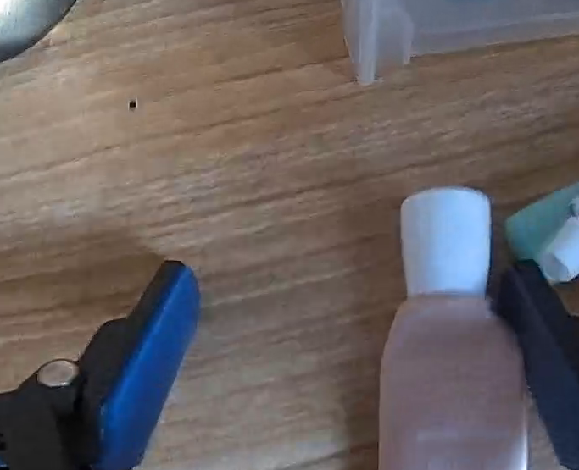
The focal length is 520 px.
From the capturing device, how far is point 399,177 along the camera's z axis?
0.140m

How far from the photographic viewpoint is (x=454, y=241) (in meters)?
0.109

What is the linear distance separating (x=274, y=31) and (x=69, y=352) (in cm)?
12.0

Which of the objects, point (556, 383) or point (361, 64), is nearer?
point (556, 383)

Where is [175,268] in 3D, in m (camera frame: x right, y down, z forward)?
(-0.025, 0.008, 0.113)

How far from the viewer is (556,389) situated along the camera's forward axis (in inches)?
3.20

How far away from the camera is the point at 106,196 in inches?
5.75

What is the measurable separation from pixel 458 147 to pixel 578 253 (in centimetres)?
4.9

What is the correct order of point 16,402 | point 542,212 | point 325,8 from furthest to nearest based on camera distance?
point 325,8
point 542,212
point 16,402

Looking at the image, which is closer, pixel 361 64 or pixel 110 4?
pixel 361 64

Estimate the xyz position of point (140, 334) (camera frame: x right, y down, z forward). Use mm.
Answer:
(-27, 19, 93)

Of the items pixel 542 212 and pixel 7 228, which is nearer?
pixel 542 212

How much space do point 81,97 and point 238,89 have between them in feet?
0.181

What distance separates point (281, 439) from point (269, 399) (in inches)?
0.40

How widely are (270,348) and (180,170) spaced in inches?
2.26

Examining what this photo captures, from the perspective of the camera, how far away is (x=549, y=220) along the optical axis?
117 mm

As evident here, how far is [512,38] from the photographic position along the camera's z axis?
0.153 meters

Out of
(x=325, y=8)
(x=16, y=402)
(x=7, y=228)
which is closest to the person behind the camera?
(x=16, y=402)

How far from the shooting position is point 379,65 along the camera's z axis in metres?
0.152

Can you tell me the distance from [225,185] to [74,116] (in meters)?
0.061

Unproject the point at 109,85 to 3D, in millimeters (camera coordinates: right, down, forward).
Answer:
(-62, -48, 164)

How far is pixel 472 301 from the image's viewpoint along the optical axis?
0.346 feet

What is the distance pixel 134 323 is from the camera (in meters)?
0.096
